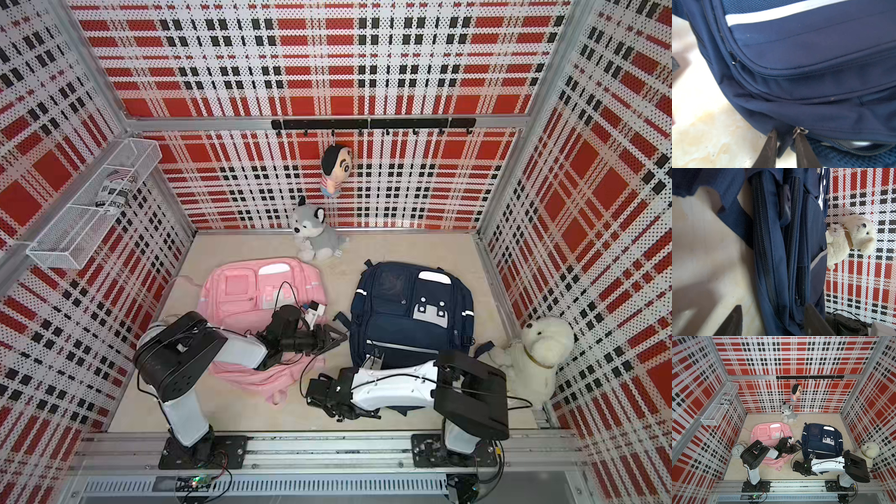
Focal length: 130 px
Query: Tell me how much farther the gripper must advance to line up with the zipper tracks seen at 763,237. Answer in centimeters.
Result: 4.0 centimetres
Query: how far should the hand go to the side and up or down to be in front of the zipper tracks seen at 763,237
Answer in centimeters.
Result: Left 0.8 centimetres; up 3.8 centimetres
